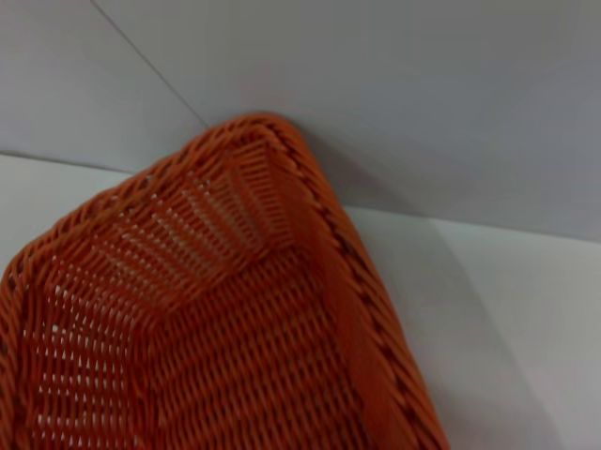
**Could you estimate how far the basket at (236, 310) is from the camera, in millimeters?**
The z-distance from the camera to the basket at (236, 310) is 387 millimeters.

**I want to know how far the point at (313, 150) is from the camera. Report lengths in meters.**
The point at (313, 150) lies at roughly 0.321 meters from the camera.

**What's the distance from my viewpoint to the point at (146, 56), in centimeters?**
Measured from the camera, the point at (146, 56) is 29.1 centimeters away.

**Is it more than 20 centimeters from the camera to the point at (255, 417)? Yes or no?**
Yes

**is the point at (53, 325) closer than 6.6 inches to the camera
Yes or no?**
No

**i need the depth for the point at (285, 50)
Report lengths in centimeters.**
The camera sees the point at (285, 50) at a depth of 24.1 centimeters.

